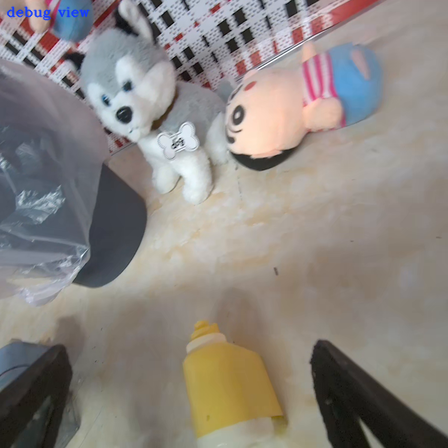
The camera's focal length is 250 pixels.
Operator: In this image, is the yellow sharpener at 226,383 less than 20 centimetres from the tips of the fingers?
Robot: yes
